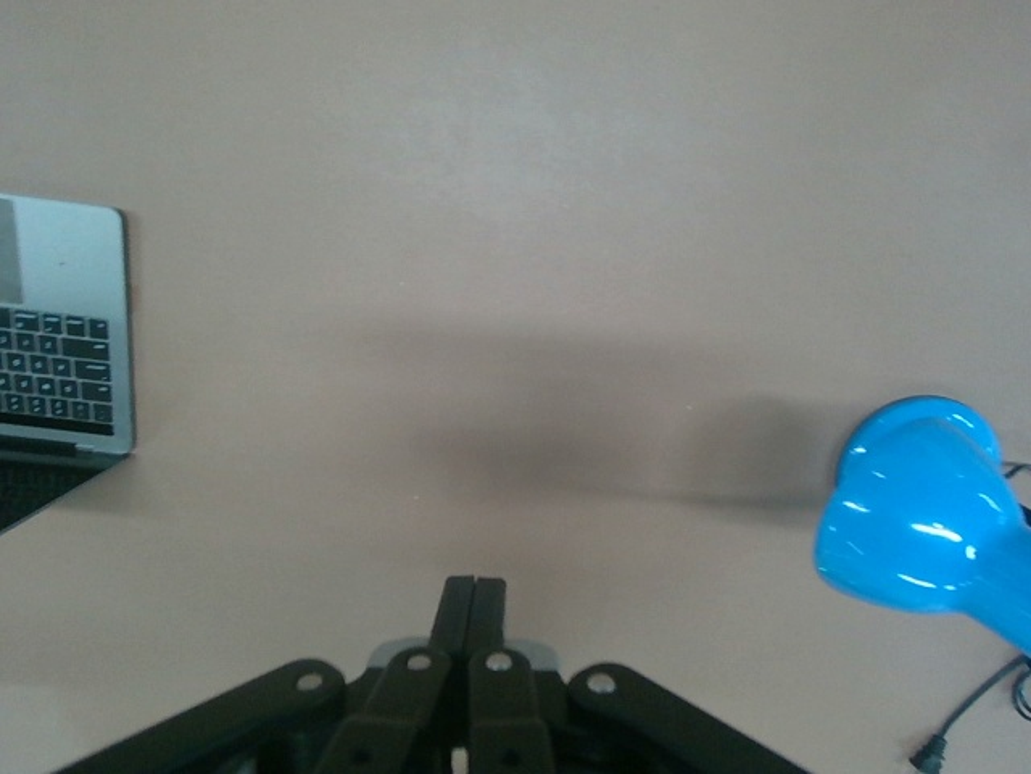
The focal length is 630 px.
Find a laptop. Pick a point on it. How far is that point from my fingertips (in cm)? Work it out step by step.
Where the fingertips would meet: at (478, 616), depth ≈ 16.4 cm
Laptop: at (66, 350), depth ≈ 52.3 cm
Ahead = object depth - fingertip depth = 52.3 - 16.4 = 35.9 cm
Right of the fingertips ≈ -37.3 cm
Down from the fingertips ≈ -9.3 cm
Straight-line distance = √(ahead² + right² + down²) = √(35.9² + (-37.3)² + (-9.3)²) = 52.6 cm
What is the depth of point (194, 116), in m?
0.484
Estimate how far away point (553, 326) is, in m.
0.526
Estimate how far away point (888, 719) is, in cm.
62.8
